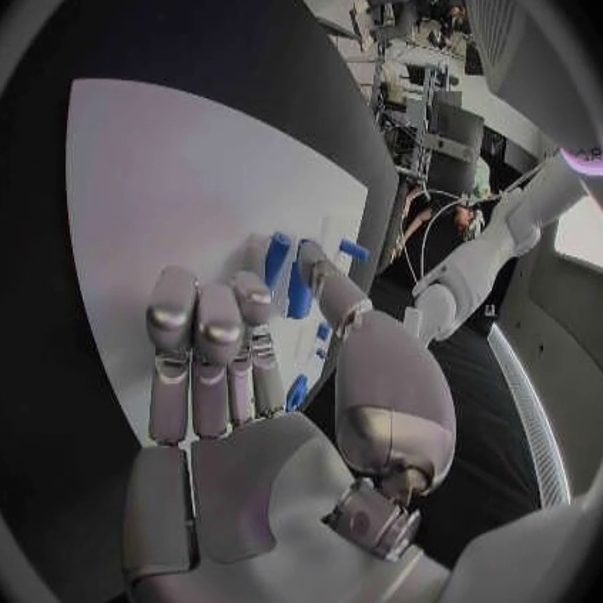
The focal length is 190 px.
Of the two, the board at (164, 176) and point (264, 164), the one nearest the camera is the board at (164, 176).
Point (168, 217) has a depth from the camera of 83 mm.
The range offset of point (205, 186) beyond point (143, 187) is 29 mm.
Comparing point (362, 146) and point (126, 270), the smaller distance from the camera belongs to point (126, 270).
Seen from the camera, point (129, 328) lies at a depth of 80 mm.
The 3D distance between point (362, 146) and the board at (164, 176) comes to 290 mm.
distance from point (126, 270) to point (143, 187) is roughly 35 mm
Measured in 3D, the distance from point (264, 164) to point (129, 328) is 125 mm.
